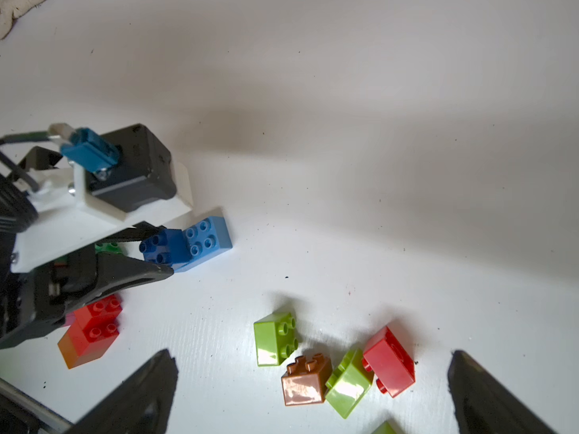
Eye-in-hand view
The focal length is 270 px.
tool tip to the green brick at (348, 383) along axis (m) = 0.063
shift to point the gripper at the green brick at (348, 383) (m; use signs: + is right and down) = 0.028, 0.102
